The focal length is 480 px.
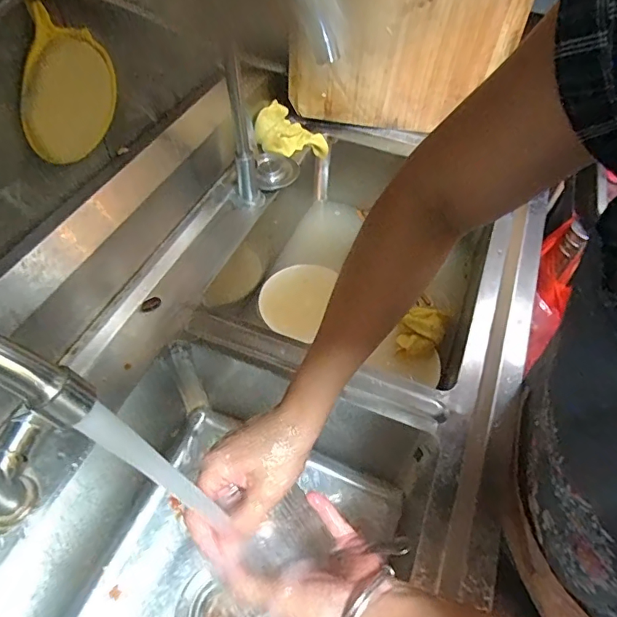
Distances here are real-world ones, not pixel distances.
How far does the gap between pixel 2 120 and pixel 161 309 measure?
0.231m

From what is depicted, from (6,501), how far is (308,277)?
19.19 inches

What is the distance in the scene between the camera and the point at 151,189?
54.6cm

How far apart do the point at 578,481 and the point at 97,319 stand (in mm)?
470

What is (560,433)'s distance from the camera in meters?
0.282

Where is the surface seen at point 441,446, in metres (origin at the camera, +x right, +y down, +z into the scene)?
(0.130, 0.134, 0.464)

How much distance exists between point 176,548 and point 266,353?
0.261m

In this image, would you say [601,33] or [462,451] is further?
[462,451]

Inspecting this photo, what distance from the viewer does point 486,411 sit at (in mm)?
486

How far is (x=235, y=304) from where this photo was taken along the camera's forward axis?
73.3cm

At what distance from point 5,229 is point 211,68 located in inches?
14.13

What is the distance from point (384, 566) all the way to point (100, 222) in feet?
1.348

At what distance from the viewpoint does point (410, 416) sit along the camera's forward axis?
48.1cm

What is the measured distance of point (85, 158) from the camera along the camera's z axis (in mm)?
477

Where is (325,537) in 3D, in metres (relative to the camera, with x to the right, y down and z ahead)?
(0.014, 0.181, 0.383)

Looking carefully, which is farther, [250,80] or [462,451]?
[250,80]

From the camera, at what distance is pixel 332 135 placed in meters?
0.773

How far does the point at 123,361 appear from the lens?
0.513m

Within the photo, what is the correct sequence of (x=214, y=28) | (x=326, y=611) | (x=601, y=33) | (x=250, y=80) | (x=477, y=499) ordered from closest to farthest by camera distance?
1. (x=601, y=33)
2. (x=326, y=611)
3. (x=477, y=499)
4. (x=214, y=28)
5. (x=250, y=80)

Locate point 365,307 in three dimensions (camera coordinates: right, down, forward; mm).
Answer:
(44, -1, 369)

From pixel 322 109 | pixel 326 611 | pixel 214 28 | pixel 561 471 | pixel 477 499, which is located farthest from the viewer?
pixel 322 109

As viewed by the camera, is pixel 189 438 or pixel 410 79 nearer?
pixel 189 438

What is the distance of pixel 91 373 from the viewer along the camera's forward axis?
0.500 metres
